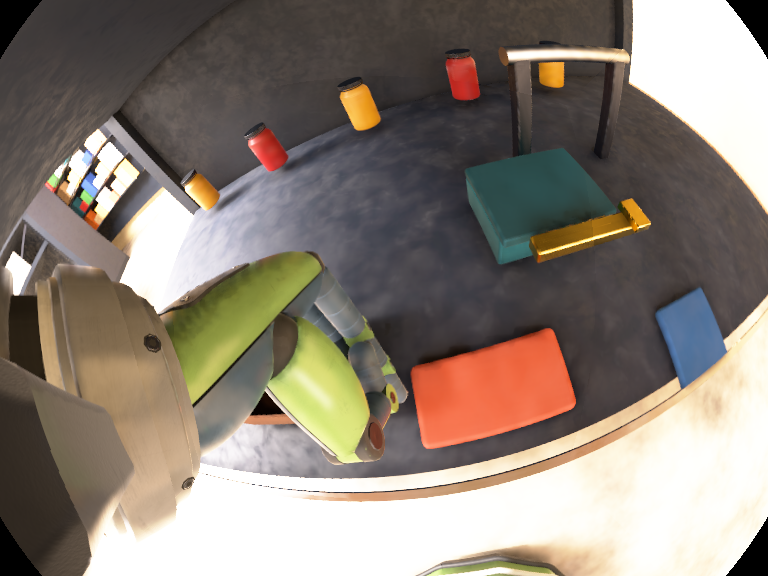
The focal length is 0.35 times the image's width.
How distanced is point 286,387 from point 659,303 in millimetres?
392

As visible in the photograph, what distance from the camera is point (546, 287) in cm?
27.5

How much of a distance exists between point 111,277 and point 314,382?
4.544 meters

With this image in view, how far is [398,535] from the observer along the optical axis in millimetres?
595

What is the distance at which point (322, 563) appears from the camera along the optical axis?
1.905ft

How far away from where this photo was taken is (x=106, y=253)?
2.386 metres

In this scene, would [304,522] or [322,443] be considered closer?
[322,443]

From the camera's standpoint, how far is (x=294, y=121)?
0.617m

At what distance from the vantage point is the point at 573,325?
24.4 centimetres

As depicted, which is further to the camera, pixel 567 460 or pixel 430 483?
pixel 430 483

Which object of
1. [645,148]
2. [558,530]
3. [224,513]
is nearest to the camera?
[645,148]

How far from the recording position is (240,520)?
0.726 meters

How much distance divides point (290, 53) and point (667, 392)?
149.7 cm

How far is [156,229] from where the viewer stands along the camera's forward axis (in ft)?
8.922

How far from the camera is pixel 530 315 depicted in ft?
0.879

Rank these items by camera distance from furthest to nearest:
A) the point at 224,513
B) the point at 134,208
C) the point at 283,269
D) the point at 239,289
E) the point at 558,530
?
the point at 134,208 > the point at 224,513 > the point at 558,530 > the point at 283,269 > the point at 239,289

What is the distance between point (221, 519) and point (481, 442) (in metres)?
1.332

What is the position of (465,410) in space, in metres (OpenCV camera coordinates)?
(0.078, 0.117, 0.232)

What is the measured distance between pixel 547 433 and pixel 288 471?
296mm

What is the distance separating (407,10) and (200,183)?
27.30 inches

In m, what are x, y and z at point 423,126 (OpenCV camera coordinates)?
(0.087, -0.357, 0.519)

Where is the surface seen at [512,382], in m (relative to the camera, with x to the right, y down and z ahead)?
(0.124, 0.091, 0.229)

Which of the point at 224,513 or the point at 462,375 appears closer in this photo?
the point at 462,375
